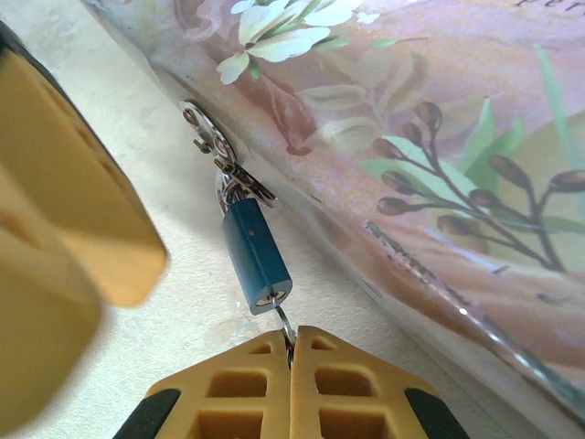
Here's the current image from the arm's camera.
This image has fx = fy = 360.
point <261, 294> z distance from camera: 0.086 m
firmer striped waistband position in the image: Not in view
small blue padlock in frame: Yes
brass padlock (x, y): Not in the image
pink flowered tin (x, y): <439, 136>
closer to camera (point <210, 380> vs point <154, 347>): Point <210, 380>
